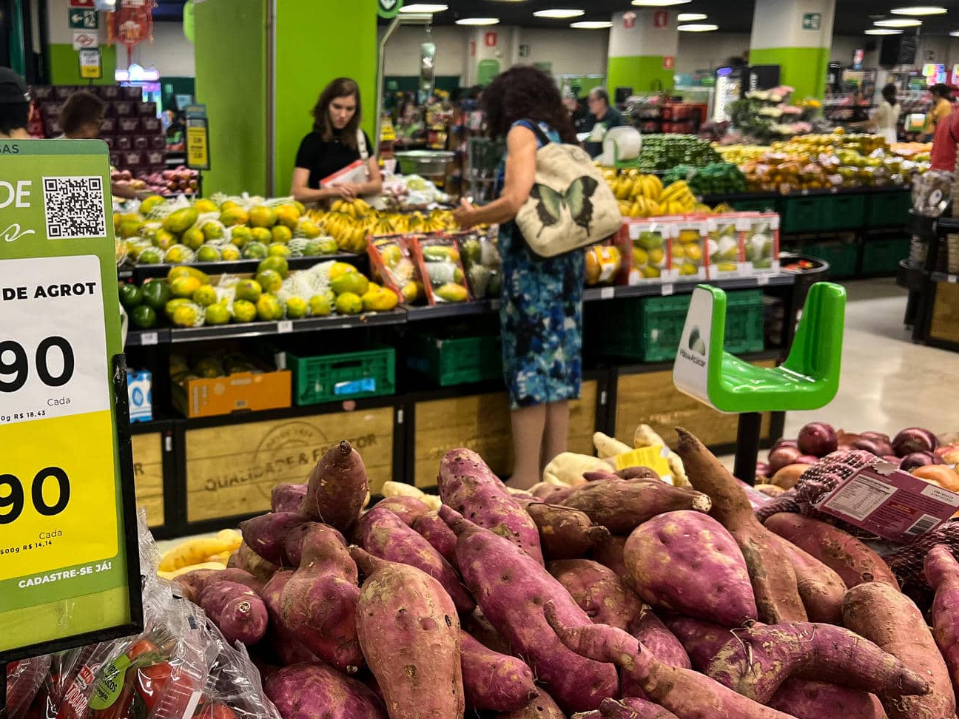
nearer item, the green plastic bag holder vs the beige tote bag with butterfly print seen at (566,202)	The green plastic bag holder
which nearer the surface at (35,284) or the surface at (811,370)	The surface at (35,284)
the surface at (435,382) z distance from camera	5.11m
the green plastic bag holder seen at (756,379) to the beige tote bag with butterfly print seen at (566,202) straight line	2.02m
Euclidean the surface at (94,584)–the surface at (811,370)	1.52m
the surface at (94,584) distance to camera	1.85m
